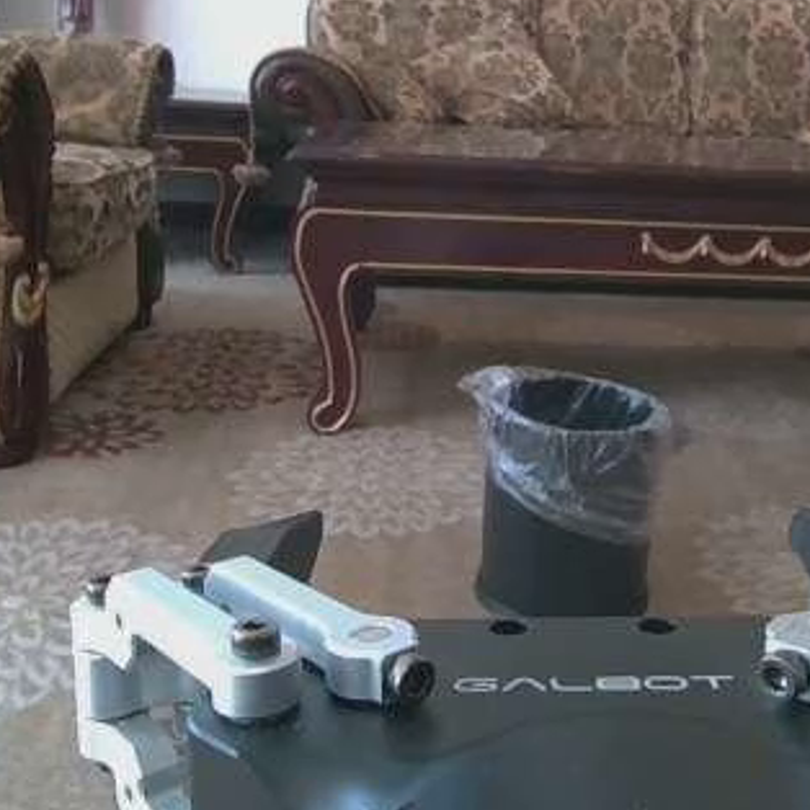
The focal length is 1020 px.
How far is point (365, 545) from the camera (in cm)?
143.2
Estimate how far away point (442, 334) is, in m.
2.532
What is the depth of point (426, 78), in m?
3.241
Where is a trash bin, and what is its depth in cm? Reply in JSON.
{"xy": [568, 439], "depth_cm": 117.4}
